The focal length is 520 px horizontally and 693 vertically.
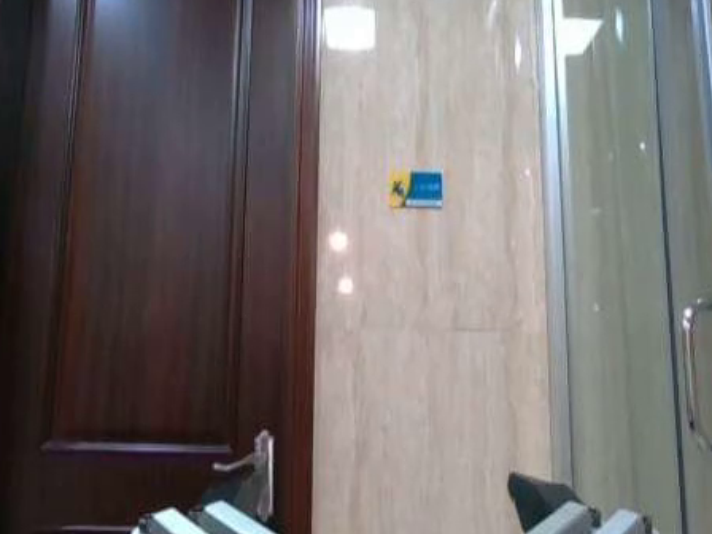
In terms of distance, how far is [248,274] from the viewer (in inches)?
48.33

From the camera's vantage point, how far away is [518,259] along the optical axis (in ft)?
3.782

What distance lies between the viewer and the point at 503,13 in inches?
50.32

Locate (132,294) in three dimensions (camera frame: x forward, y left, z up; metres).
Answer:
(1.212, 0.519, -0.049)

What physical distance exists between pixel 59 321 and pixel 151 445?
1.014ft

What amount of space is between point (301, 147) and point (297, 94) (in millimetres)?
98

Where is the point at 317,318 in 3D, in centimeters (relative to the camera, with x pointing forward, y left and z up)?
(111.5, 8.2, -8.4)

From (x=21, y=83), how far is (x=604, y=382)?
142.3 cm

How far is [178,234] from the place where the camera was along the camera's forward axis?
124.3 centimetres

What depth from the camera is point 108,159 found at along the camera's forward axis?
1.275m

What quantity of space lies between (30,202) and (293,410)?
2.463 feet

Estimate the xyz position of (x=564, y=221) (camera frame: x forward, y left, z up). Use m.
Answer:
(1.130, -0.456, 0.073)

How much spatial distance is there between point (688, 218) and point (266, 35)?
1019 millimetres

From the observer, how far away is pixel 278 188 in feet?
4.174

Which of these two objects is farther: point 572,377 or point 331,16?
point 331,16

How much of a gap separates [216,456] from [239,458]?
0.168 ft

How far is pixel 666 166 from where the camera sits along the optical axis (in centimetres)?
75.4

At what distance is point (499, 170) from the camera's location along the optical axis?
119.2 cm

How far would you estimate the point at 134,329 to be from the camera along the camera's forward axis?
3.921 ft

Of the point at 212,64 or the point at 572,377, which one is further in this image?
the point at 212,64
